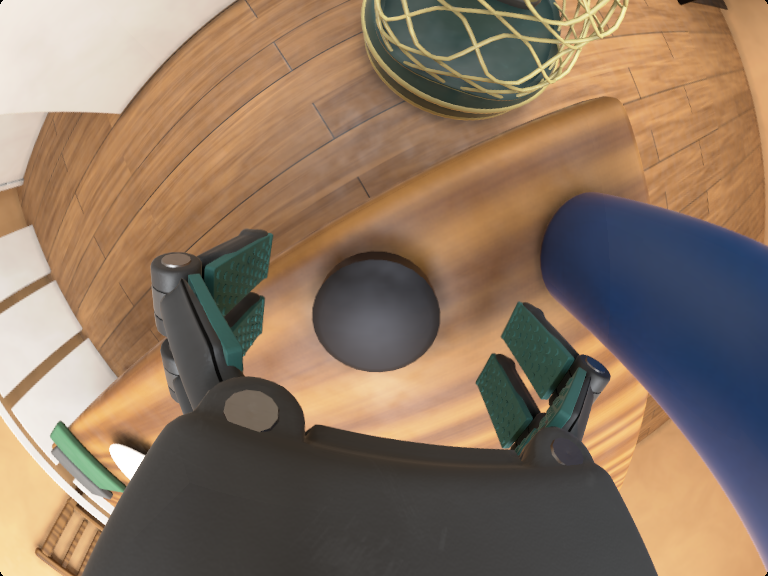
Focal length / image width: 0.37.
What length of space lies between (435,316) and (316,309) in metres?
0.060

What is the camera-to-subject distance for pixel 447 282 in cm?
15.3

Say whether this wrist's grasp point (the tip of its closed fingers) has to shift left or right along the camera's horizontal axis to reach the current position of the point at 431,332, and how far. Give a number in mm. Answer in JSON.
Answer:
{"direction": "right", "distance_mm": 23}

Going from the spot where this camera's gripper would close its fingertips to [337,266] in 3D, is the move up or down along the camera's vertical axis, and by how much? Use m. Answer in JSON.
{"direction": "up", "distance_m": 0.025}

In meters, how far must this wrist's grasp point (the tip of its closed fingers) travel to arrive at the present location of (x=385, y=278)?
0.019

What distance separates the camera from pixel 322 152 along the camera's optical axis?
795 millimetres

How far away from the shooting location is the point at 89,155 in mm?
715

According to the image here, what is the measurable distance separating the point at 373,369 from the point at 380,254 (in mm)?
63

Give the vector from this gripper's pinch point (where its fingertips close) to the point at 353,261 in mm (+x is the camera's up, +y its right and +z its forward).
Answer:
(26, -16, 7)

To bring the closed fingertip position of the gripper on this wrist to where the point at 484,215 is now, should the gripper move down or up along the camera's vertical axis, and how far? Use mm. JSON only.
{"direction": "up", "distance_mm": 51}

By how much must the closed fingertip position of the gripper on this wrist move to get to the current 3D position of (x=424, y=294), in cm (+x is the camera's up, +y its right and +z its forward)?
(1.1, 1.8, 0.8)

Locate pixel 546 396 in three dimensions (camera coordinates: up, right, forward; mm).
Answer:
(-40, 60, 90)

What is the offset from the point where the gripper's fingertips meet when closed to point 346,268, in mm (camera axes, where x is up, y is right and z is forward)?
(23, -19, 5)

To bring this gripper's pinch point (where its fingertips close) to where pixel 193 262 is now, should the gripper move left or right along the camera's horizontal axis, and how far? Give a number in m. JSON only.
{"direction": "left", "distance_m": 0.055}

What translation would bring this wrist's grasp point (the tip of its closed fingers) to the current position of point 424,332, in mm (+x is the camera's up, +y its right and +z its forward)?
(-9, 19, 16)

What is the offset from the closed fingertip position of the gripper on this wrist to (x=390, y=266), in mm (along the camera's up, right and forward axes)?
(24, 2, 4)

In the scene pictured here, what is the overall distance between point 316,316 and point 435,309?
0.060m

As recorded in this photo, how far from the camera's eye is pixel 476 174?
130 millimetres

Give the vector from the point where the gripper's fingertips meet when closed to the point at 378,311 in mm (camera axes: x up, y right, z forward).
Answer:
(2, -4, 11)

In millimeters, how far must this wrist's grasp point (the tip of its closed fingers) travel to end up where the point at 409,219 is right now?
50
